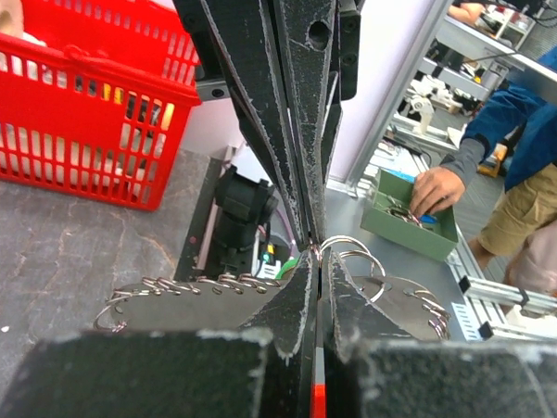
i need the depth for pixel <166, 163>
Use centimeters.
60.5 centimeters
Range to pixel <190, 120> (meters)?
0.837 meters
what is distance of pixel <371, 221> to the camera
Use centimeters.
81.0 centimeters
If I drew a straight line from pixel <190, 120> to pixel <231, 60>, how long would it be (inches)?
28.7 inches
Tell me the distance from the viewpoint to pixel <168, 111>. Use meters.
0.569 meters
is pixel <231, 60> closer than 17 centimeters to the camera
yes
